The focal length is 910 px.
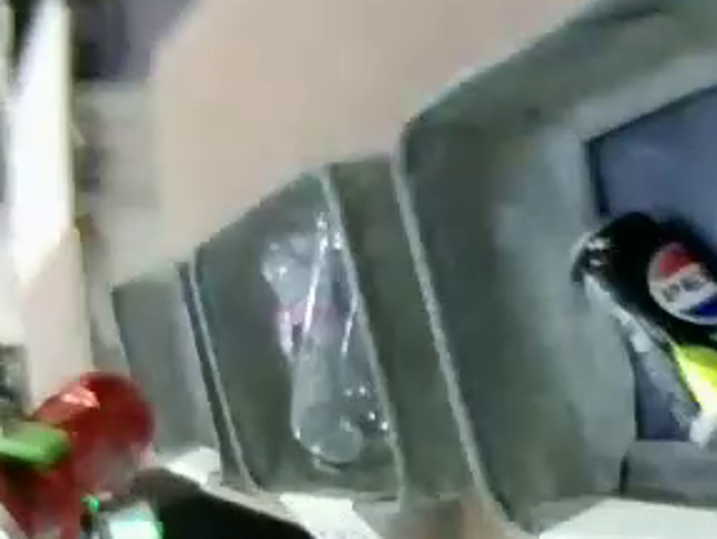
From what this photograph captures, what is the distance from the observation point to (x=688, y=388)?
36.6 cm

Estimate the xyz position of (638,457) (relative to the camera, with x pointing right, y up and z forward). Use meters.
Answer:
(0.144, -0.098, 0.449)

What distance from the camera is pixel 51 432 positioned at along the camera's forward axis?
0.372 metres

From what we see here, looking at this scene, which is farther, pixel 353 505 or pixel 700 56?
pixel 353 505

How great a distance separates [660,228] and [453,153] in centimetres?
11.7

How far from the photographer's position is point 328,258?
2.484 ft

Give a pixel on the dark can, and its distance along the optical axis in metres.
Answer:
(690, 323), 0.374 metres

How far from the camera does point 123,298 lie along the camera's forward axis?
105.9cm

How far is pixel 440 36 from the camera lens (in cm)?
61.8

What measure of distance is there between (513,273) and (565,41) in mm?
155

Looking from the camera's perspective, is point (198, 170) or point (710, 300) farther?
point (198, 170)

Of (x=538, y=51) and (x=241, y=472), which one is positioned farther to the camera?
(x=241, y=472)

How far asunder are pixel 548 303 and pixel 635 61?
0.143 metres

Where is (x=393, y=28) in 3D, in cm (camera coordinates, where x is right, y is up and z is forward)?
(2.3, 18.3, 67.6)

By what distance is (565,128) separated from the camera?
467mm

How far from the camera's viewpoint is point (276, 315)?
0.801 m

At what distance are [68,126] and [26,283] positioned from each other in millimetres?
770

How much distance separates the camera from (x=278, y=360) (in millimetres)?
796
